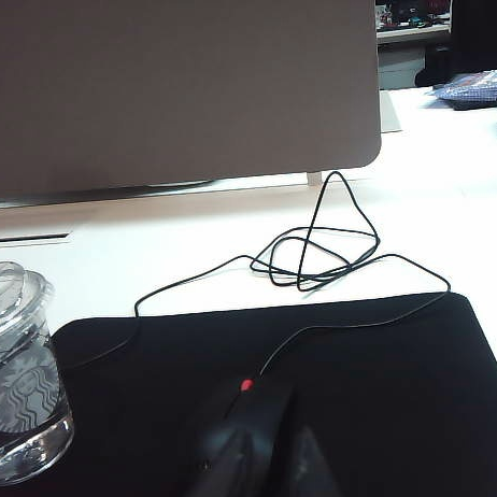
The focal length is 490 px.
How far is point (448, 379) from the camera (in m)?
0.332
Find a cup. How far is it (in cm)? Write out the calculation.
Position in the image: (14, 377)
Endpoints: (22, 268), (22, 481)
Apparent span = 481 - 268 = 213 px
Actual span ≈ 12.6 cm
Distance from the camera = focal length · actual span / apparent span = 490 · 12.6 / 213 = 29.0 cm
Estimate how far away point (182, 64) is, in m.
0.660
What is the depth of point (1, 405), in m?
0.266
